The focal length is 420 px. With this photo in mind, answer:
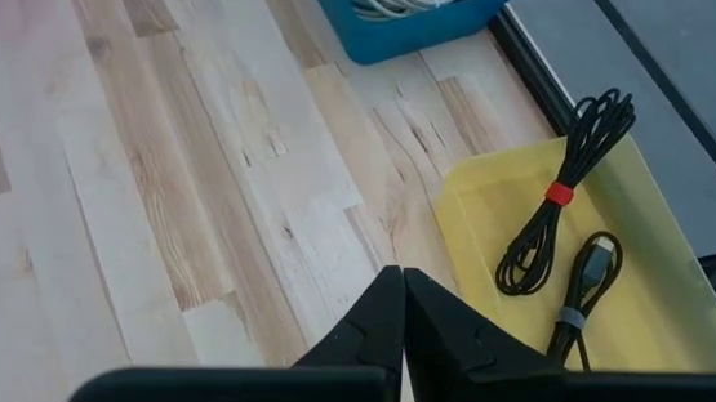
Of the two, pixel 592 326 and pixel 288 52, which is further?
pixel 288 52

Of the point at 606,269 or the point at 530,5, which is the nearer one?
the point at 606,269

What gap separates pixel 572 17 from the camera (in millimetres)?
1810

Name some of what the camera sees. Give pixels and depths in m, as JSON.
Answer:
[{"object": "yellow tray", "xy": [648, 315], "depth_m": 0.383}]

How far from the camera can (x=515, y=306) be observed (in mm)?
371

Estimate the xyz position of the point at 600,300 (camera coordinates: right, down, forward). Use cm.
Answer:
(22.8, 9.4, 38.4)

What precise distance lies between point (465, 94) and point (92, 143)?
36.0 centimetres

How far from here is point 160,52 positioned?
0.41m

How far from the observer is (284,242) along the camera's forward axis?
14.19 inches

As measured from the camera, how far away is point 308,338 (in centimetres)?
33.6

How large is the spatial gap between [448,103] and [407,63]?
62 millimetres

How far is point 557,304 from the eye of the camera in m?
0.38

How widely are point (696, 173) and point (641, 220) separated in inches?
62.76

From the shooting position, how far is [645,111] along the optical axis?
1.67 meters

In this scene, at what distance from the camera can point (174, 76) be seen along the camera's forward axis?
400 mm

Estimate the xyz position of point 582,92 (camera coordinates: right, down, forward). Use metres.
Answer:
(0.893, -0.433, 1.653)

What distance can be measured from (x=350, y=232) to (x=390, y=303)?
11.56 inches

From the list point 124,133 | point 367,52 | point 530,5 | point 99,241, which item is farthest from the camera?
point 530,5
